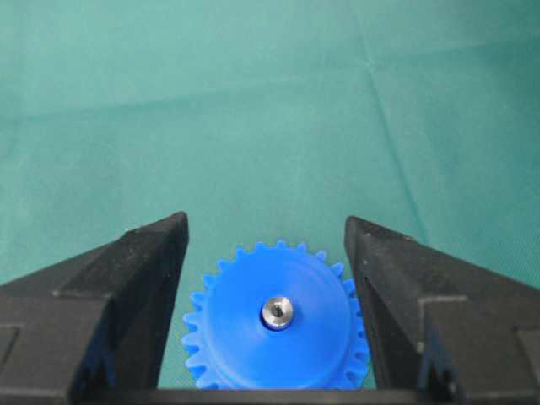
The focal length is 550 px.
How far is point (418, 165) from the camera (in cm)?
29.7
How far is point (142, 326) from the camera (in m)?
0.125
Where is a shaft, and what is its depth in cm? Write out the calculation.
Pixel: (277, 310)
Opposite edges: (260, 313), (294, 313)
Span in the image = 294 - 260 = 34 px
Real span: about 1.3 cm
Depth = focal length * real span / span in the image = 550 * 1.3 / 34 = 21.0 cm
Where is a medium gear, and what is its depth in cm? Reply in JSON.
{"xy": [278, 332], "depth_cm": 21.0}
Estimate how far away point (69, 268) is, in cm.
10.7
